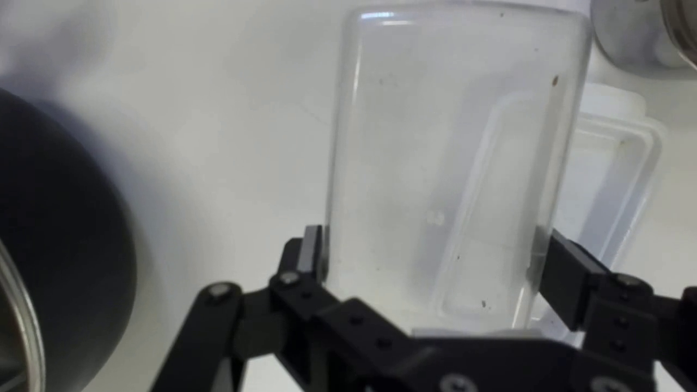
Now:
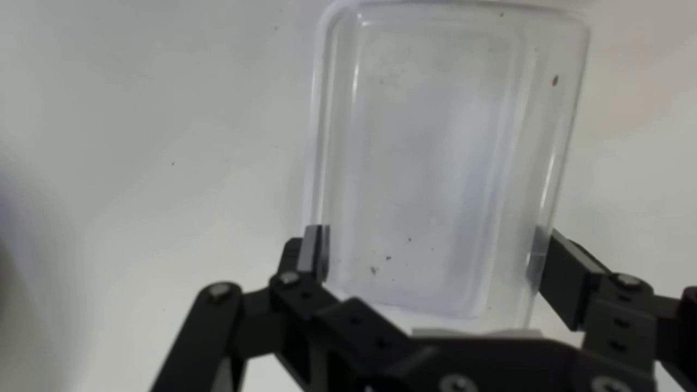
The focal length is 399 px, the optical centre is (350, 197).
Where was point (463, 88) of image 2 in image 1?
[589, 173]
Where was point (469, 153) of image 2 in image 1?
[583, 224]
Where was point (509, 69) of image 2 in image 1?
[630, 165]
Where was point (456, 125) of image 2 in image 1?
[577, 201]
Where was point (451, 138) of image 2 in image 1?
[571, 210]
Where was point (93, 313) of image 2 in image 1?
hidden
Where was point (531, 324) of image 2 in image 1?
hidden
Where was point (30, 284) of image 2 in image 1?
[165, 278]
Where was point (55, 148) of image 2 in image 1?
[220, 167]
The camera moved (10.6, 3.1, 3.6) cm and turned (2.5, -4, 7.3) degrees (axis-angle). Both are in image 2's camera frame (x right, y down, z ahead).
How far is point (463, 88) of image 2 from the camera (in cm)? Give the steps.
In image 1: (589, 173)
Lens distortion: small
Corrected for the turn = (589, 173) rotated by (-2.5, 4, -7.3) degrees = (623, 156)
Disparity in x = 623 − 463 = 160 px
Pixels from centre = 623 − 350 = 273 px
Depth = (focal length × move right − pixels from centre × move ahead) ÷ disparity = (399 × 10.6 − 273 × 3.6) ÷ 160 = (4229.4 − 982.8) ÷ 160 = 3246.6 ÷ 160 = 20.3 cm
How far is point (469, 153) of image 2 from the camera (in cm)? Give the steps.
In image 1: (583, 224)
Lens distortion: small
Corrected for the turn = (583, 224) rotated by (-2.5, 4, -7.3) degrees = (625, 210)
Disparity in x = 625 − 469 = 156 px
Pixels from centre = 625 − 350 = 275 px
Depth = (focal length × move right − pixels from centre × move ahead) ÷ disparity = (399 × 10.6 − 275 × 3.6) ÷ 156 = (4229.4 − 990) ÷ 156 = 3239.4 ÷ 156 = 20.8 cm
